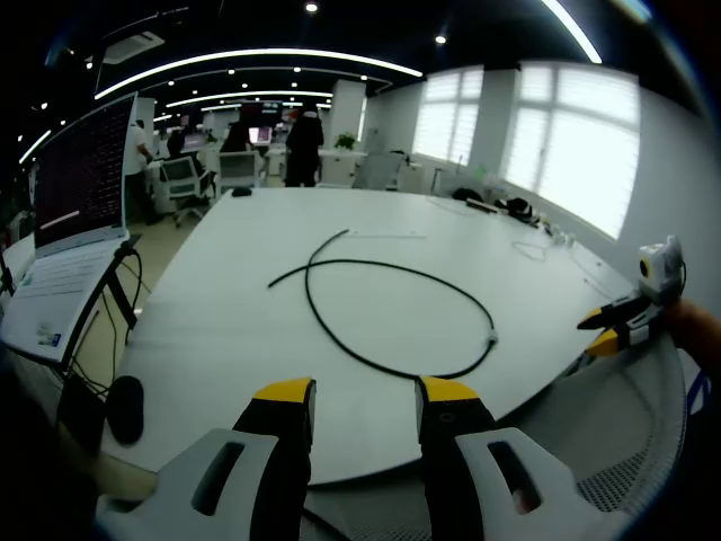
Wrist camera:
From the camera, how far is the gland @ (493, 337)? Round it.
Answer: 33 centimetres
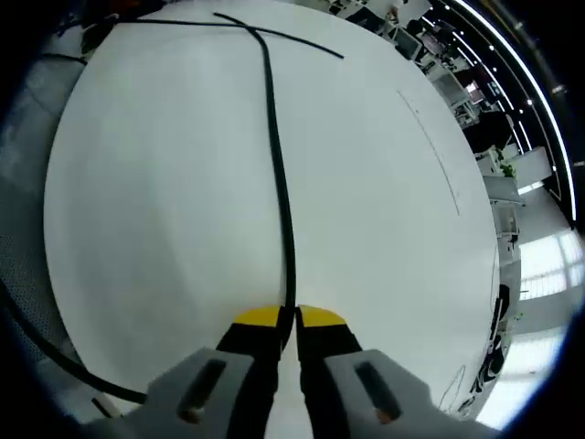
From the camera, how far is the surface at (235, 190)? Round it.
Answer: 13 centimetres
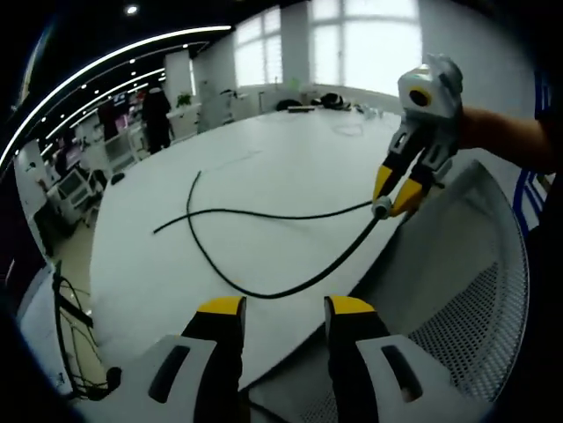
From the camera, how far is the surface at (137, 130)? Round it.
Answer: 226 centimetres
